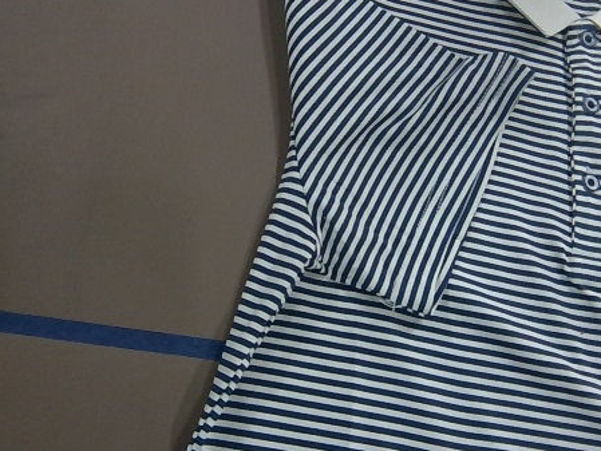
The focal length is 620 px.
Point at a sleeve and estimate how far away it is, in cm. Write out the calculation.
Position in the image: (399, 118)
Opposite edges: (292, 113), (512, 107)
Span in pixels = √((512 - 292)² + (113 - 107)²) = 220 px
Actual span ≈ 13.4 cm
Distance from the camera = focal length × actual span / span in pixels = 620 × 13.4 / 220 = 37.8 cm
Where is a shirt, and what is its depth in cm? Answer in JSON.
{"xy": [474, 349], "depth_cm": 32.7}
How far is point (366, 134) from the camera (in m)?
0.357
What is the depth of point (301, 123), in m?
0.348
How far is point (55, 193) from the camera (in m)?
0.322
